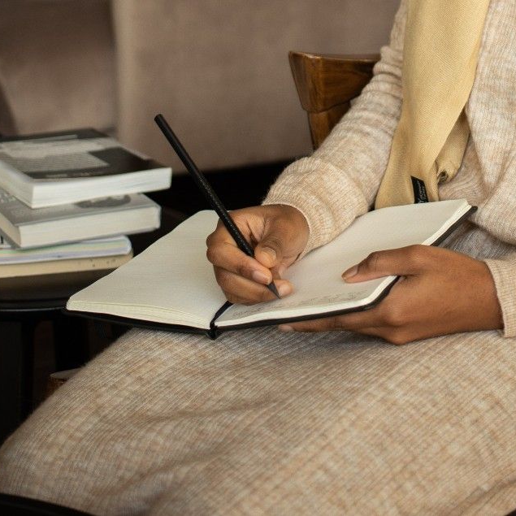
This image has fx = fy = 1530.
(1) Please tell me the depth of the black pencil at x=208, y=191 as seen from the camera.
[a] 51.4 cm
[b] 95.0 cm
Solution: [b]
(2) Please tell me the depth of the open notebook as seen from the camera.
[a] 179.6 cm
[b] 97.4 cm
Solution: [b]
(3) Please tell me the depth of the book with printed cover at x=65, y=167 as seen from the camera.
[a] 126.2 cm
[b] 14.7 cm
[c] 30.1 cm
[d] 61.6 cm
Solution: [a]
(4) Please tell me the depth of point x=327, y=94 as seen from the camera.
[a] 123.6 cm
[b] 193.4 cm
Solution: [a]
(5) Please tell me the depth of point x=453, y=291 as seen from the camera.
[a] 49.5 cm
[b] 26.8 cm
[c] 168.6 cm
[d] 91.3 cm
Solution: [d]
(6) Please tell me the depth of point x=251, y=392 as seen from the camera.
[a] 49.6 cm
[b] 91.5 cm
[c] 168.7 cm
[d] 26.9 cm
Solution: [b]
